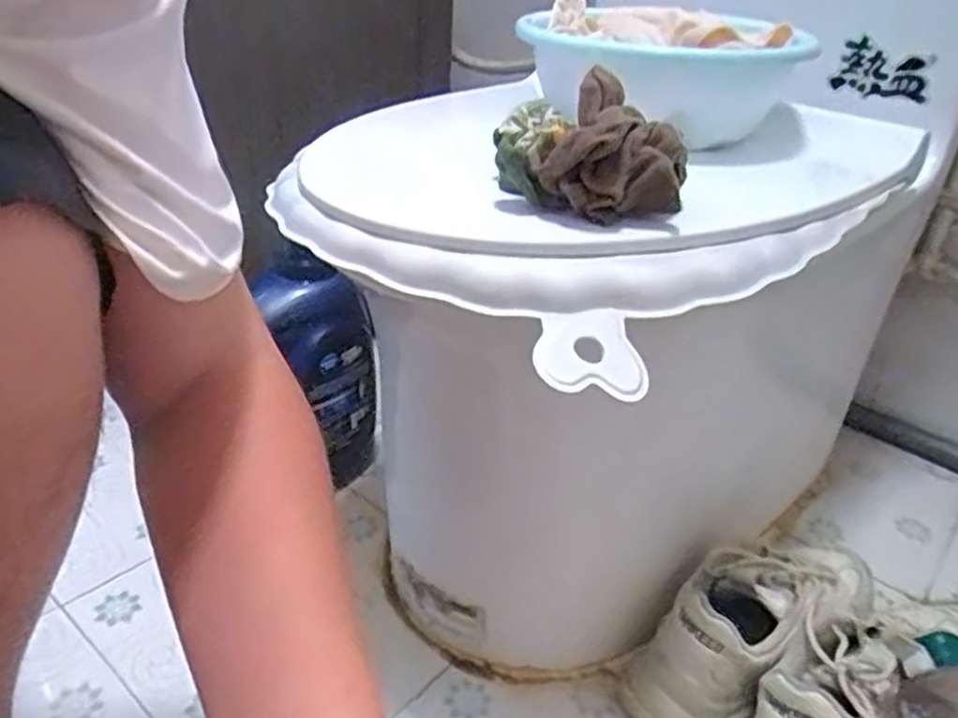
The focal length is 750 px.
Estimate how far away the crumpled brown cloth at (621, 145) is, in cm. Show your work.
Opposite edges: (554, 146), (680, 209)
True span ≈ 7.7 cm
Apparent span = √((680 − 554)² + (209 − 146)²) = 141 px
Distance from the camera = focal length × true span / apparent span = 750 × 7.7 / 141 = 41.0 cm
